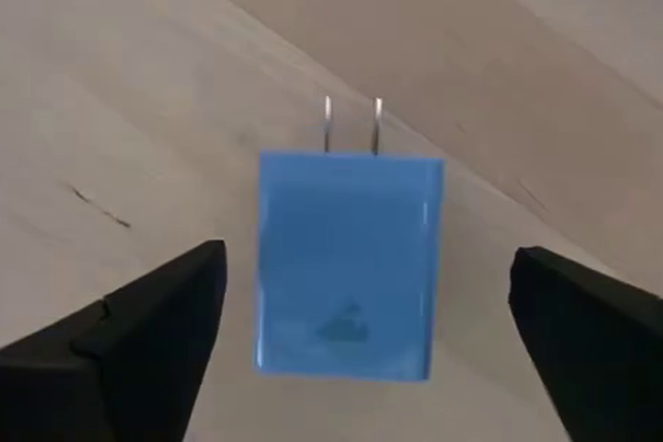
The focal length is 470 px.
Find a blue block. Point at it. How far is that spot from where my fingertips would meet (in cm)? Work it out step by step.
Where the fingertips would meet: at (371, 259), depth ≈ 10.9 cm
Blue block: at (349, 204), depth ≈ 11.3 cm
Ahead = object depth - fingertip depth = 11.3 - 10.9 = 0.4 cm
Right of the fingertips ≈ -0.5 cm
Down from the fingertips ≈ -1.3 cm
Total distance = √(ahead² + right² + down²) = √(0.4² + (-0.5)² + (-1.3)²) = 1.4 cm
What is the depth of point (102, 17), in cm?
14.2
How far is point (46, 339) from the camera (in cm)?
6.2
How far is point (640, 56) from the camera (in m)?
0.137
